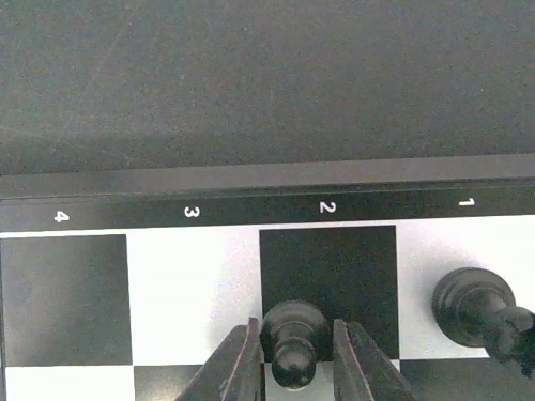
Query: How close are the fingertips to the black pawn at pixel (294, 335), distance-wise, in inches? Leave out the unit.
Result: 0.5
